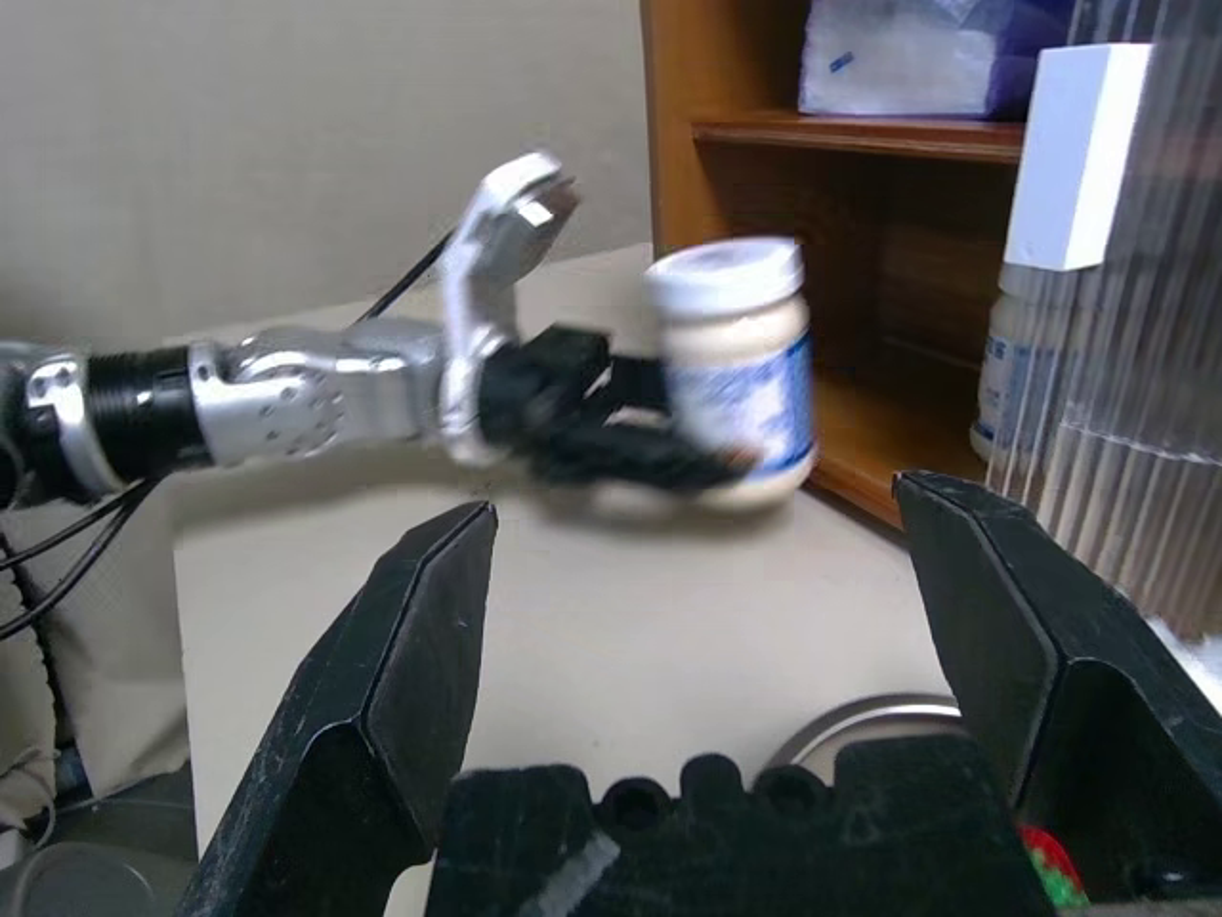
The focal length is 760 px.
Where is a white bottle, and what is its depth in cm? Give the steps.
Position in the image: (728, 297)
Edge pixels: (667, 388), (809, 361)
Size in pixels = sqrt((809 - 667)^2 + (388 - 361)^2) = 145 px
Real size ≈ 5.5 cm
Depth = focal length * real size / size in pixels = 760 * 5.5 / 145 = 28.8 cm
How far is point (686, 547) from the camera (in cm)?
30.5
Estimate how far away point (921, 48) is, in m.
0.276
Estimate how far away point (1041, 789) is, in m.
0.071
